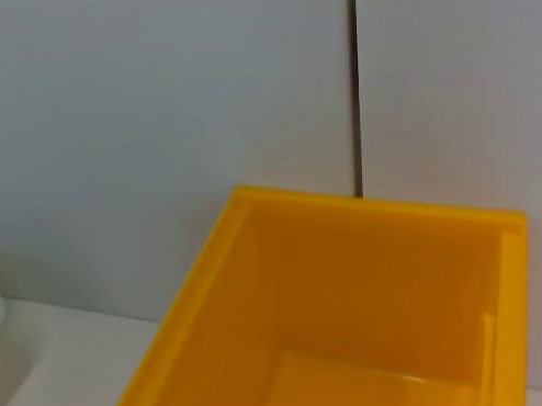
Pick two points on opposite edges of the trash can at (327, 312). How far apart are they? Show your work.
True span ≈ 14.4 cm
Edges: (168, 312), (527, 312)
Apparent span = 527 - 168 = 359 px
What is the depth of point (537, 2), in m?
0.251
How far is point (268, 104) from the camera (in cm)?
30.9
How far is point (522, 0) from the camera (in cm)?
25.2
